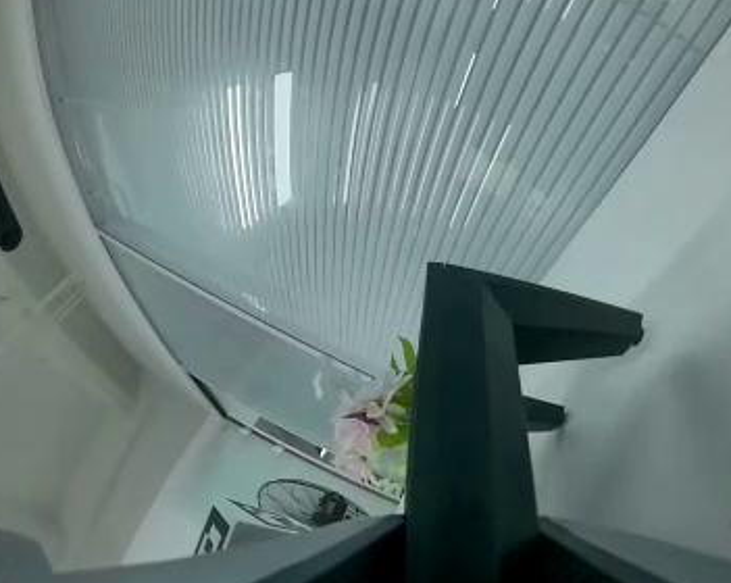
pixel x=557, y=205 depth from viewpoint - 38.3cm.
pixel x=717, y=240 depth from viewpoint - 10.8cm.
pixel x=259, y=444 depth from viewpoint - 251.1cm.
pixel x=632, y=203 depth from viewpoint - 24.3cm.
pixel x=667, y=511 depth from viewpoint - 6.3cm.
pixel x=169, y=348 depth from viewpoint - 182.7cm.
